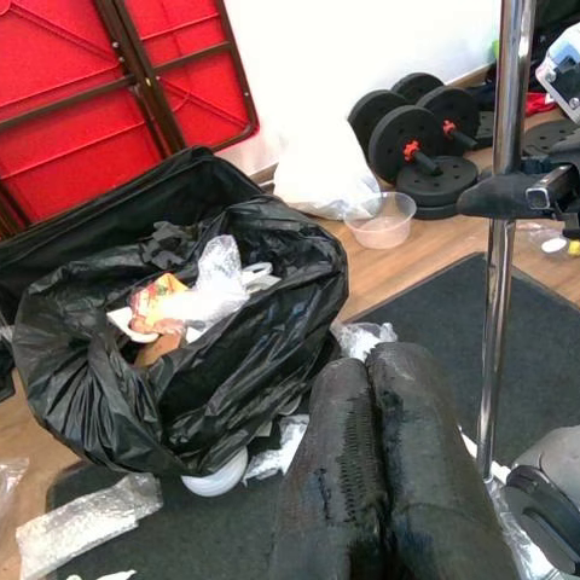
Query: Would panning the wrist camera slightly left bring the thin metal pole at (499, 238) nearer the image centre?
Result: no
Query: If the robot turns its camera a little to the left, does the black rubbish bag at (177, 416) move toward the middle of the view?
Result: yes
Query: Suppose a half-photo thumbnail must include the thin metal pole at (499, 238). Which half, left or right, should it show?
Result: right
